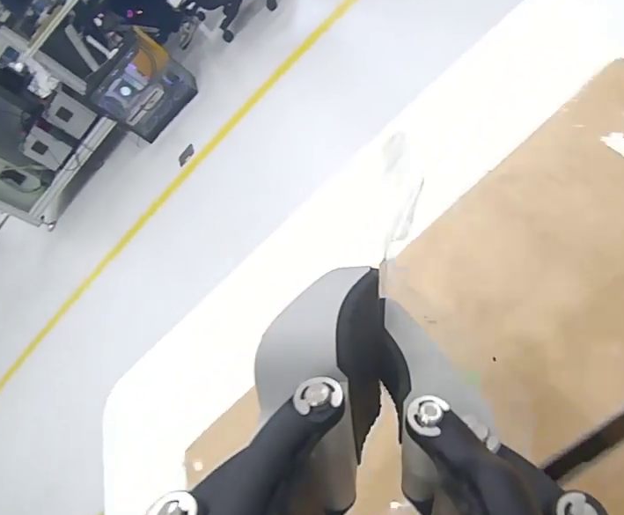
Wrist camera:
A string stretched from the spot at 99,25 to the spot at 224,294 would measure 2889 mm.
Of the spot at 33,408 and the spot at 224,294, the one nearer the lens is the spot at 224,294.
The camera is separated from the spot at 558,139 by 174 mm.
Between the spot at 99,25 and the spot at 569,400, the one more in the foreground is the spot at 569,400.
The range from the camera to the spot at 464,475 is 70 mm.
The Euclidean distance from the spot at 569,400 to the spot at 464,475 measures 82 mm.
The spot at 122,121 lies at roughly 2713 mm from the camera.
